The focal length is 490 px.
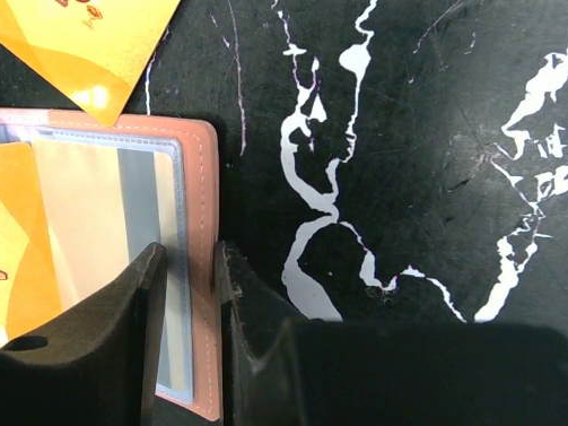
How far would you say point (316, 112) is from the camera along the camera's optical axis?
0.417 ft

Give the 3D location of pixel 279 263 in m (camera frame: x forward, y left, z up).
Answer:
(0.149, 0.002, -0.015)

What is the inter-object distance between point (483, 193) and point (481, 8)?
4.3 centimetres

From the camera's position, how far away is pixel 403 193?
0.429 ft

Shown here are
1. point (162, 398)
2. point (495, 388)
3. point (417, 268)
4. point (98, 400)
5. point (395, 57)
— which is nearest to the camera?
point (495, 388)

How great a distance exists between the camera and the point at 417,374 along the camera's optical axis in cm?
3.4

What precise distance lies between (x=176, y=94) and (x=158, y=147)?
0.63 inches

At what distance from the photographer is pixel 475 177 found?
12.5 centimetres

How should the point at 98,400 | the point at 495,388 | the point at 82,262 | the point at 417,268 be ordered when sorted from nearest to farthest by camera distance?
the point at 495,388
the point at 98,400
the point at 417,268
the point at 82,262

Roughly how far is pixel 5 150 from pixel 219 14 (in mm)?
84

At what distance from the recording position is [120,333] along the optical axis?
0.259 ft

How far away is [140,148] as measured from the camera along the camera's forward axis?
13.9 cm

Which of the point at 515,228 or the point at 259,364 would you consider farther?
the point at 515,228

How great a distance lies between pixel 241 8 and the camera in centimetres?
12.1

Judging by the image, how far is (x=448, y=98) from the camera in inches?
4.67

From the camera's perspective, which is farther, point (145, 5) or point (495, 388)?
point (145, 5)

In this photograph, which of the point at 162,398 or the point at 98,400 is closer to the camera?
the point at 98,400

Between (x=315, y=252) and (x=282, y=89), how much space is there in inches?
1.87

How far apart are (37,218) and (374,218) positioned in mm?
111

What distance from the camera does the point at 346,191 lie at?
13.4 centimetres

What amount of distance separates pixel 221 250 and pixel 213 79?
0.047 metres

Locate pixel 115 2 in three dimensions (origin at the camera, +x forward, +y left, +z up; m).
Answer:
(0.126, 0.046, 0.057)

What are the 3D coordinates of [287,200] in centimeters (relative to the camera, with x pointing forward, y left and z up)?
(14.0, 0.0, 0.4)
